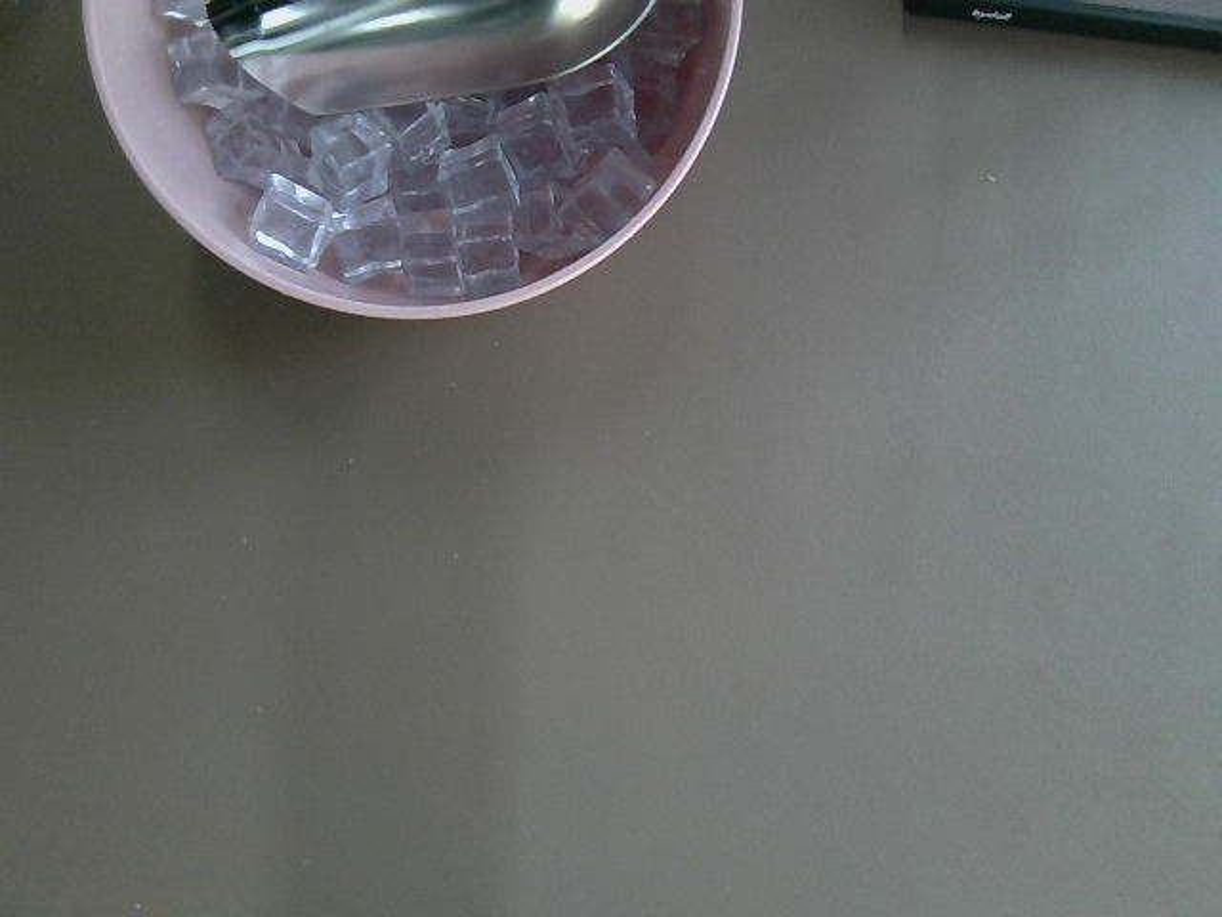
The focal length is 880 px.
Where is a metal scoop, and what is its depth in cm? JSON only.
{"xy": [333, 56], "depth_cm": 28.6}
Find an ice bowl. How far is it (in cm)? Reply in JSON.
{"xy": [159, 132], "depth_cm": 28.7}
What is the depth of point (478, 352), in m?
0.363
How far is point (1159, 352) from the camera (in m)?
0.365
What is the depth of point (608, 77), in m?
0.295
